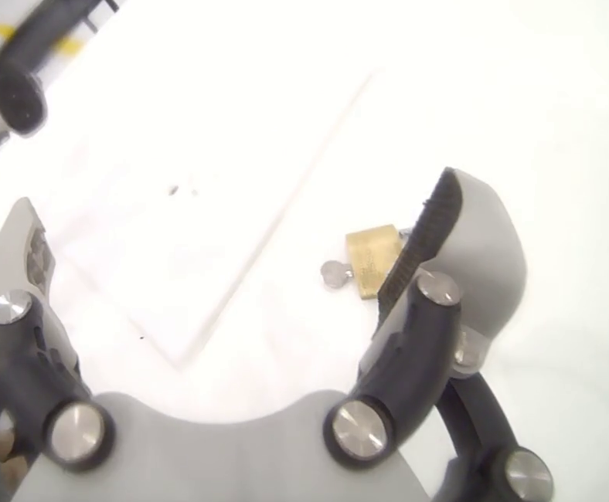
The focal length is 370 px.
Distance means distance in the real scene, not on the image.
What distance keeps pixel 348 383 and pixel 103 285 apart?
8.68 inches

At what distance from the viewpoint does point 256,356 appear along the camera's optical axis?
0.264m

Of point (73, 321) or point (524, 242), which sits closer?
point (524, 242)

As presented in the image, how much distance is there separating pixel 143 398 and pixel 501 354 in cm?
23.1

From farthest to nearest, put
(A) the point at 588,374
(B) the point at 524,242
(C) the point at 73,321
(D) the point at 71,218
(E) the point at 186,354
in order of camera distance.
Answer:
(D) the point at 71,218 > (C) the point at 73,321 > (E) the point at 186,354 > (B) the point at 524,242 > (A) the point at 588,374

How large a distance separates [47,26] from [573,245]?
1.402 meters

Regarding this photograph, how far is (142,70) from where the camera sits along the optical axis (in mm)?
420

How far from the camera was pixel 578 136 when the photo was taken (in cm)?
25.9

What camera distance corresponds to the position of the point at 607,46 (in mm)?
272

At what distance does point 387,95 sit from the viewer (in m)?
0.309

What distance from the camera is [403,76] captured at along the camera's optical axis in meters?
0.312

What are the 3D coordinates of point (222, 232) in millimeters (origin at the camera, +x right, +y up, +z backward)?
(-67, 14, -304)

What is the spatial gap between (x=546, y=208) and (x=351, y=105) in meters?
0.157

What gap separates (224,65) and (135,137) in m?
0.129

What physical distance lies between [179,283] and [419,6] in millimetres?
331

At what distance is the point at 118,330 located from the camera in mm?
298

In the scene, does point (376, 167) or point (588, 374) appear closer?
point (588, 374)

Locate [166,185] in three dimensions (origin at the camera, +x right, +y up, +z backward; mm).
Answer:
(-131, 60, -337)

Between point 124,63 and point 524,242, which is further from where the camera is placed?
point 124,63

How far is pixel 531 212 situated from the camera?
0.252 metres

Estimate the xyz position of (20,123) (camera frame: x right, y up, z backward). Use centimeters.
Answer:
(-21.7, 9.4, -23.9)

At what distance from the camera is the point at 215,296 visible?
0.287 meters

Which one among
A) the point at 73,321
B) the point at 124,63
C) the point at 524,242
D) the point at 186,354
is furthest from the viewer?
the point at 124,63
